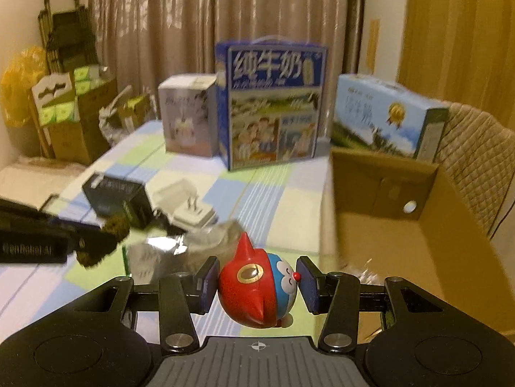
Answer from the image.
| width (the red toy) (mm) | 37 |
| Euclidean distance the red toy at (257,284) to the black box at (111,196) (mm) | 388 |
